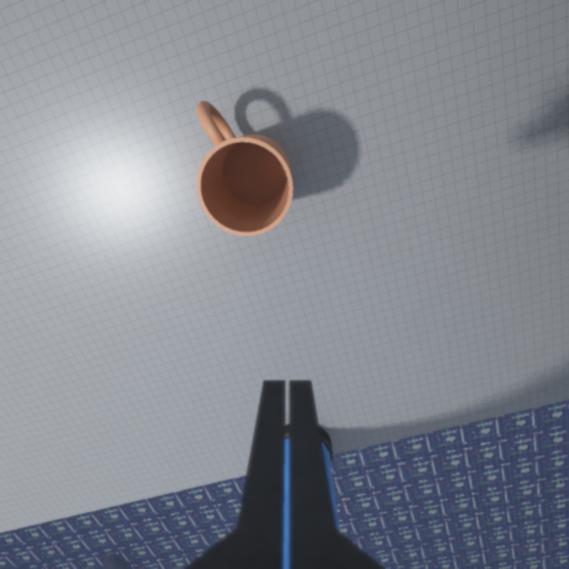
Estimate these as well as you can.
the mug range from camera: 38.5 cm
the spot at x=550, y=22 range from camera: 33.5 cm
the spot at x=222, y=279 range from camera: 43.4 cm
